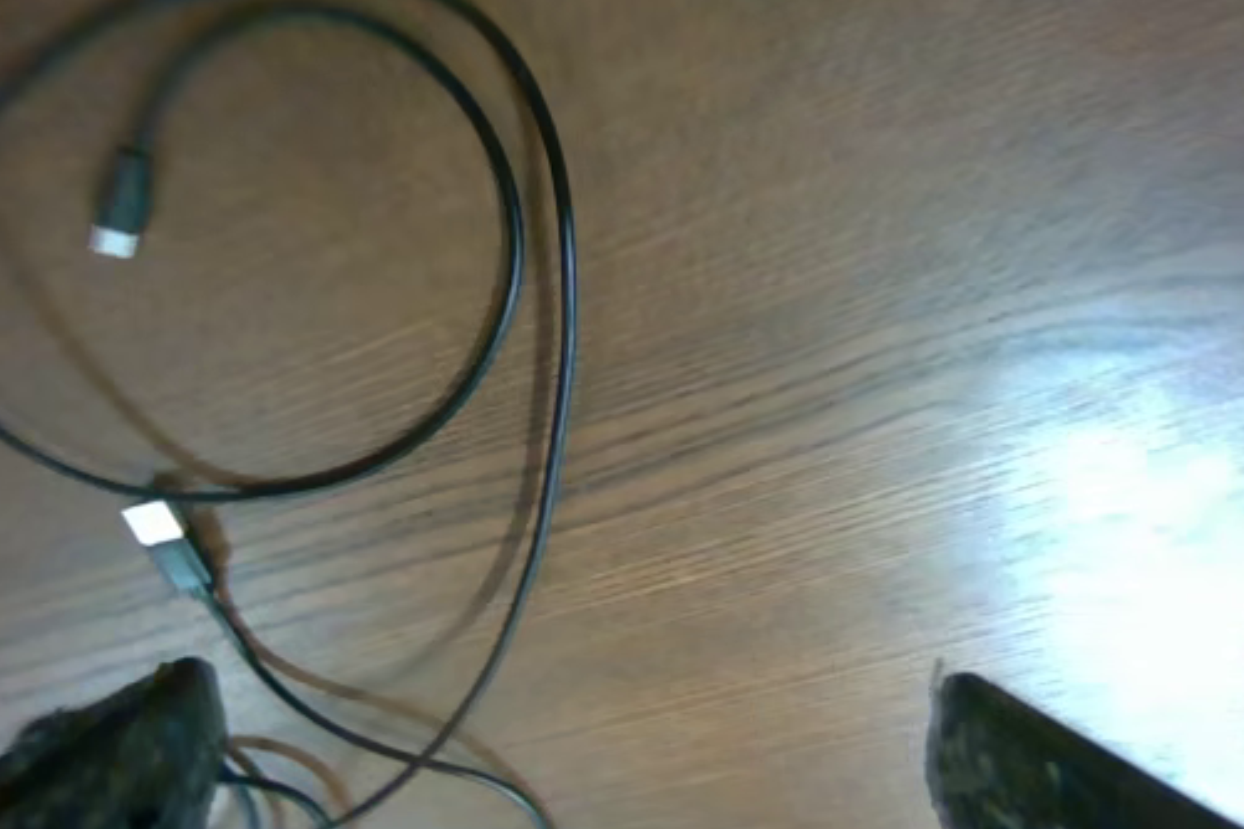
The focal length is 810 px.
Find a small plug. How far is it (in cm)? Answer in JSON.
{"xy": [125, 199], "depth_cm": 20.0}
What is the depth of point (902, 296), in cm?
19.7
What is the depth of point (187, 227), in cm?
20.5
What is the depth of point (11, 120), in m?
0.198
